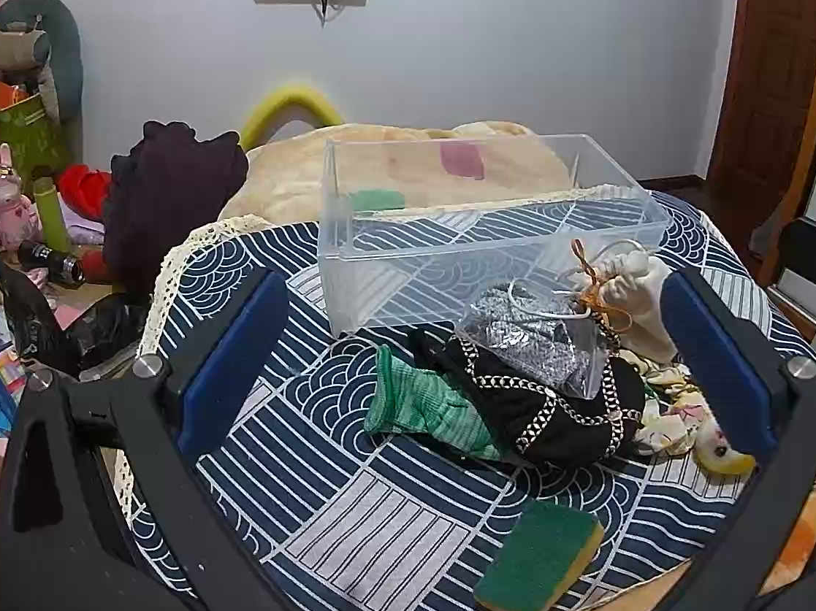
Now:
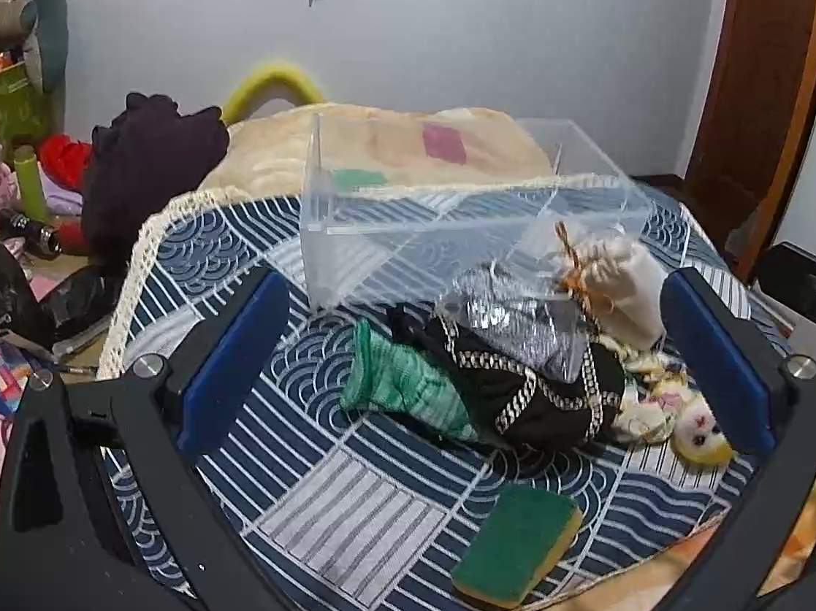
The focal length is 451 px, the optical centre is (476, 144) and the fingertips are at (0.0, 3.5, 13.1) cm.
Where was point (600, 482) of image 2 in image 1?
[622, 496]
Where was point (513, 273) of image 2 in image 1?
[532, 292]
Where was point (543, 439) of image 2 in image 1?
[565, 457]
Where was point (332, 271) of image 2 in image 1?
[353, 296]
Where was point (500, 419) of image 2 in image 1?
[521, 438]
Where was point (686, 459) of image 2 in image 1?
[708, 470]
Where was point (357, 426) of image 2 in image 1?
[381, 449]
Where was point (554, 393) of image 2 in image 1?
[575, 410]
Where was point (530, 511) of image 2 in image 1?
[552, 527]
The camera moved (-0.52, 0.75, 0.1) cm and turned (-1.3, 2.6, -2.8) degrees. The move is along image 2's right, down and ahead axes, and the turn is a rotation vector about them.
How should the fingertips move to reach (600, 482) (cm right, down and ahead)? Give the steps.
In image 1: (622, 496)
Lens distortion: too large to triangulate
Depth by eye ≈ 19.4 cm
Right of the camera ≈ 7.0 cm
Down from the camera ≈ 19.2 cm
Offset = (right, down, depth) − fingertips = (7.0, 19.2, 19.4) − (0.0, 3.5, 13.1) = (7.0, 15.7, 6.3) cm
Between the fingers? no
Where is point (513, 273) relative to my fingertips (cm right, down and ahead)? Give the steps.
In image 1: (532, 292)
Lens distortion: small
With the camera's turn undone = (532, 292) rotated by (1.3, -2.6, 2.8) degrees = (504, 282)
Shift in x = 504 − 513 = -9 px, too small to triangulate
Depth by eye ≈ 27.5 cm
Right of the camera ≈ 2.4 cm
Down from the camera ≈ 8.1 cm
Offset = (right, down, depth) − fingertips = (2.4, 8.1, 27.5) − (0.0, 3.5, 13.1) = (2.4, 4.6, 14.4) cm
Between the fingers? no
